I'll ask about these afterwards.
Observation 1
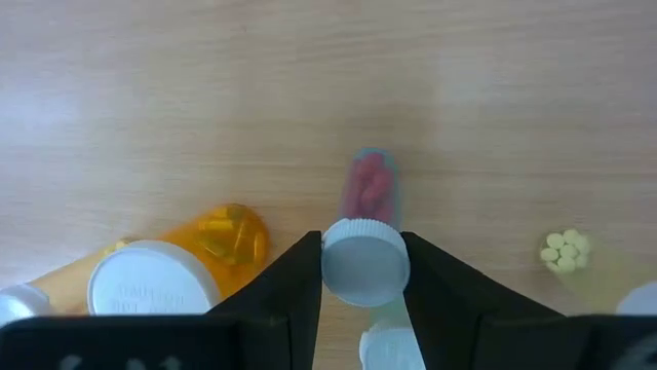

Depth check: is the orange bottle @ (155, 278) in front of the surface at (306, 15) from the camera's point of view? Yep
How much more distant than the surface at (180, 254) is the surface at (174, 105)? It's 5.7 cm farther away.
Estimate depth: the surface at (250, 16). It's 14.7 cm away.
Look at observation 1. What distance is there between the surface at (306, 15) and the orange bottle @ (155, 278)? They're about 11.9 cm apart.
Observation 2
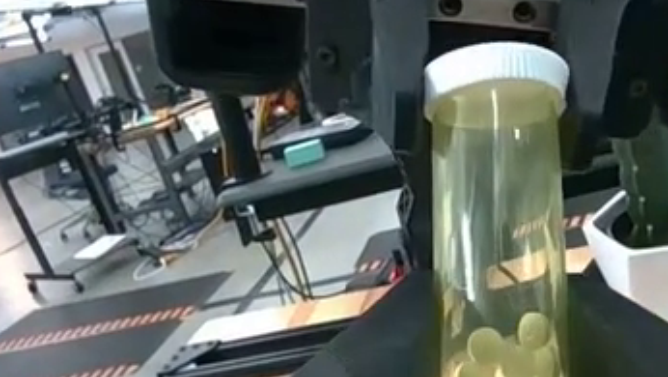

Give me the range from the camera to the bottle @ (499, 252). I'd say 9.5 cm.
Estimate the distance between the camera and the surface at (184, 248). 430.9 cm or so.
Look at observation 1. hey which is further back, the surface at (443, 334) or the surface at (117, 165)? The surface at (117, 165) is the more distant one.
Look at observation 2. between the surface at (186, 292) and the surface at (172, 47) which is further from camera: It would be the surface at (186, 292).
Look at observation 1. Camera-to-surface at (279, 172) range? Estimated at 16.1 cm.
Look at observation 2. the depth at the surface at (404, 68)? Approximately 11.2 cm.
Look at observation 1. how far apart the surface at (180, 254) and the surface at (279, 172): Looks like 6.7 cm.
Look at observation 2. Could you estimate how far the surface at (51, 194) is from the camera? Maybe 485.4 cm.
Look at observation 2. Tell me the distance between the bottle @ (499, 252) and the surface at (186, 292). Best guess: 356.7 cm.
